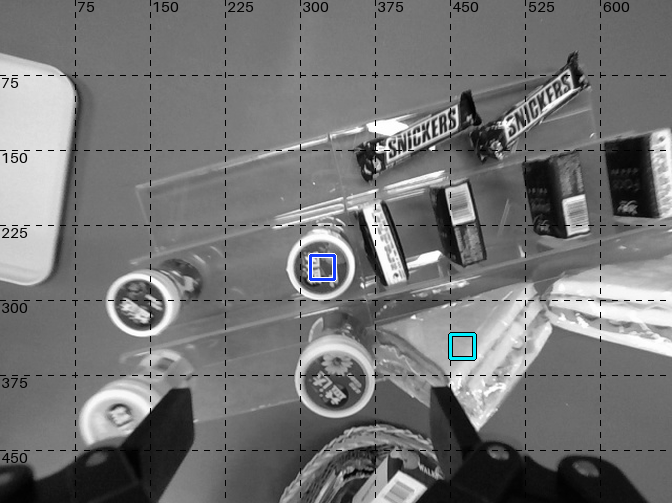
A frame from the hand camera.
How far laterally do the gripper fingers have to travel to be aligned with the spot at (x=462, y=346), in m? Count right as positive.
0.091
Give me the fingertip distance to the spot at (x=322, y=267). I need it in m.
0.177
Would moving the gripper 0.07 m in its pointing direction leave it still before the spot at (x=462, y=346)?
yes
